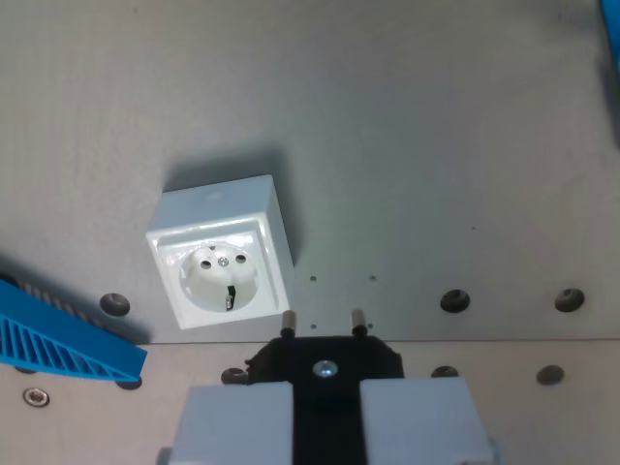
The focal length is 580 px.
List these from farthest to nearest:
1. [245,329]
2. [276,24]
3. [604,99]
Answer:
[245,329]
[604,99]
[276,24]

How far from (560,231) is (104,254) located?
0.267m

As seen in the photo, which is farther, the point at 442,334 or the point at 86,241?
the point at 442,334

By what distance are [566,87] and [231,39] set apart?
0.564ft

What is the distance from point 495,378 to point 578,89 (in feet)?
0.630

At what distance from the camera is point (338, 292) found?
361mm

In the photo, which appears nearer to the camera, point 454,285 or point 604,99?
point 604,99

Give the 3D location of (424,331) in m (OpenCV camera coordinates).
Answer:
(0.072, 0.058, 0.375)

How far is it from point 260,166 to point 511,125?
136 mm

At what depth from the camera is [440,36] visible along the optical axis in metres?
0.292

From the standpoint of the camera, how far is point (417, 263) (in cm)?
35.1

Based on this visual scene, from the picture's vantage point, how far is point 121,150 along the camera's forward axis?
12.56 inches

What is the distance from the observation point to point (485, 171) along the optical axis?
12.79 inches

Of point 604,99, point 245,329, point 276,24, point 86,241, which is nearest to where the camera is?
point 276,24

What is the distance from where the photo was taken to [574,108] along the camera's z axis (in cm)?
31.1

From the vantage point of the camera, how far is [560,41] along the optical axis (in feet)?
0.967

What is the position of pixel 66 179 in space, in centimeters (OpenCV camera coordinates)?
(-13.5, -3.3, 32.8)

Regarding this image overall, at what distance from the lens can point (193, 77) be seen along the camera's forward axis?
0.984 ft

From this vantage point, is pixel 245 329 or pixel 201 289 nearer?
pixel 201 289

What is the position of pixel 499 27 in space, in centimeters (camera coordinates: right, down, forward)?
(9.2, -10.4, 29.1)

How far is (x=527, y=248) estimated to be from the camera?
1.143 feet

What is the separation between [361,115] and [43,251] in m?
0.202
